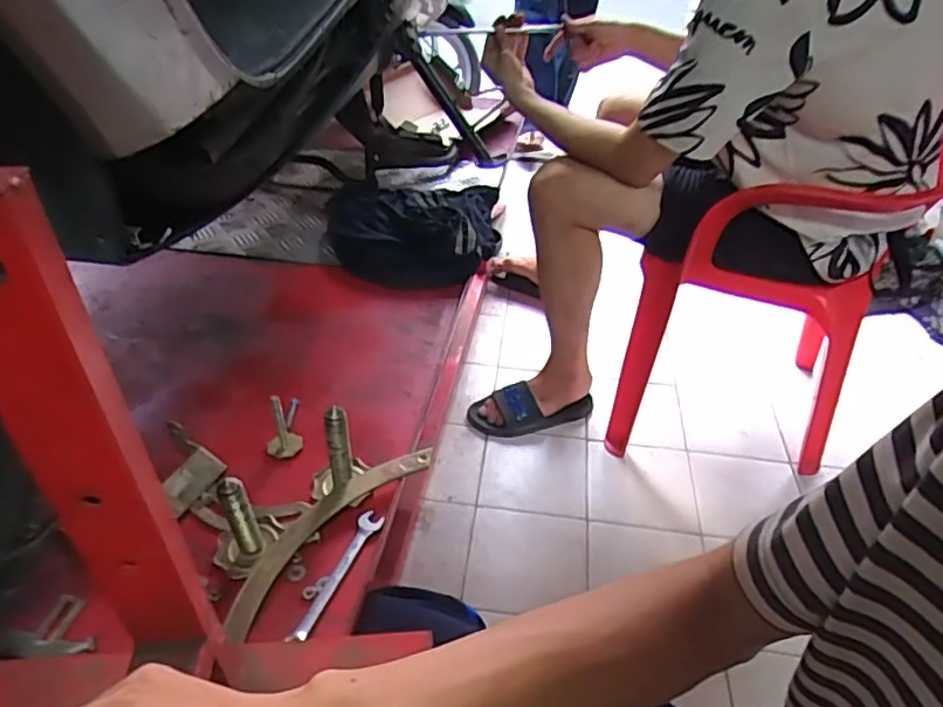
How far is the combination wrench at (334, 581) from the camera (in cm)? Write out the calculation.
Edge pixels: (374, 511), (287, 641)
Physical size across the line of sight ≈ 12.4 cm
Apparent size = √((374 − 287)² + (641 − 511)²) = 156 px
Focal length ≈ 650 px
Distance from the camera = focal length × physical size / apparent size = 650 × 12.4 / 156 = 51.7 cm
